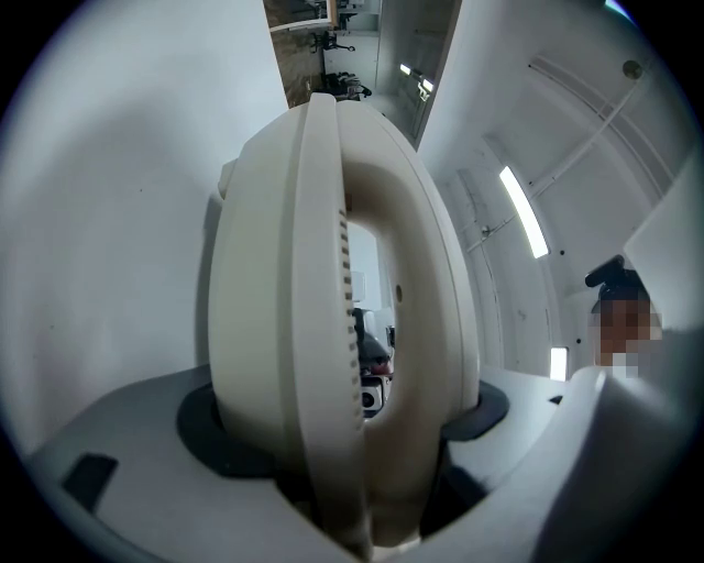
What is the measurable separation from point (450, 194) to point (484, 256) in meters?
1.60

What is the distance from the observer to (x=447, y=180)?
300.7cm

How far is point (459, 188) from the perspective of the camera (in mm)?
2720

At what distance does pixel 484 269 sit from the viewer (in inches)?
90.24

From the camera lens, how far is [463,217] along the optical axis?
270.0cm

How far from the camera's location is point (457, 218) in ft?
9.22

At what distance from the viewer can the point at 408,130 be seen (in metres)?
3.47

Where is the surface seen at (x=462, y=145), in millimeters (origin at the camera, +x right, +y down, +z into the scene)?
(1946, -2320, 2151)

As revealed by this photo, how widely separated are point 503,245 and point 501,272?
15.33 inches

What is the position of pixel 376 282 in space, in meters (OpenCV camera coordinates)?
(0.365, 0.078, 2.448)

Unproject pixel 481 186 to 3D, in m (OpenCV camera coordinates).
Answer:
(2.210, -1.553, 2.216)

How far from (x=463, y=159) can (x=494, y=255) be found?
1.95m

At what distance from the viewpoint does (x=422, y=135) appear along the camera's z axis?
2.09 m

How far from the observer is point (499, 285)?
78.94 inches

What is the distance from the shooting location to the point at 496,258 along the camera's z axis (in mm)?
2043

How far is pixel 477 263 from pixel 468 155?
2.04 meters
